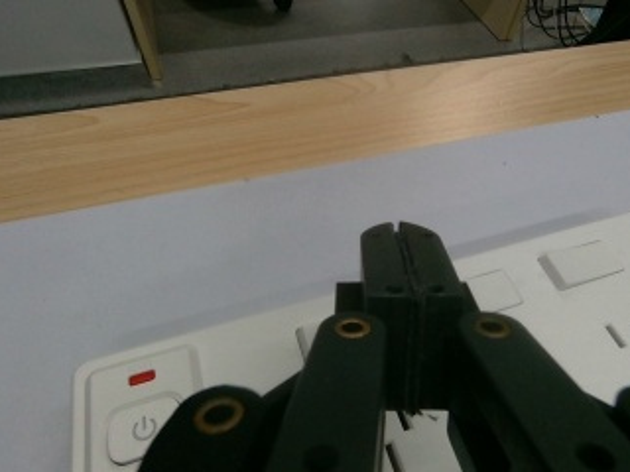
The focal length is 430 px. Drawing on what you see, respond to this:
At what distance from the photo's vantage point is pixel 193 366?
12.4 centimetres

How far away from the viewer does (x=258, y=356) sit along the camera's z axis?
0.126 meters

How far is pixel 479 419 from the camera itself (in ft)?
0.217

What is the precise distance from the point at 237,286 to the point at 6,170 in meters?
0.154

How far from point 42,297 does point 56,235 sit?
0.029 metres

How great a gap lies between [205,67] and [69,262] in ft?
4.469

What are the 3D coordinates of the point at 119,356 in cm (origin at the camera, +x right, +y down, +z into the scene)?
(-5.5, 3.4, 12.6)

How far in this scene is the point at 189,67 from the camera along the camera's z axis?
139.3cm

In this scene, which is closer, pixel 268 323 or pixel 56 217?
pixel 268 323

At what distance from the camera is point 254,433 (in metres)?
0.055

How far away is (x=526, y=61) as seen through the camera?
1.006ft

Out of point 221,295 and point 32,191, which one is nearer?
point 221,295

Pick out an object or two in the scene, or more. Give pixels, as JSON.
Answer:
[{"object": "power button", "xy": [146, 431]}]

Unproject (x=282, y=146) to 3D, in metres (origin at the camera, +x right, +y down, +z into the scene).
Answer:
(-0.018, -0.052, 0.249)

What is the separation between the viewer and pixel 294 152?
246mm

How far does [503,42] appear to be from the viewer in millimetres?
1539

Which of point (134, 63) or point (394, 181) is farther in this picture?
point (134, 63)

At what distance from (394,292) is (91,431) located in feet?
0.289
